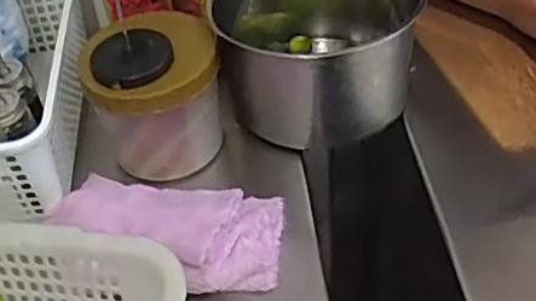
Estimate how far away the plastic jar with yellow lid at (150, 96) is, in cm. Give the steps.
Edges: (153, 11), (153, 182)
Physical span ≈ 15.6 cm
Apparent span = 182 − 11 = 171 px
Focal length ≈ 700 px
Distance from the camera = focal length × physical span / apparent span = 700 × 15.6 / 171 = 63.9 cm
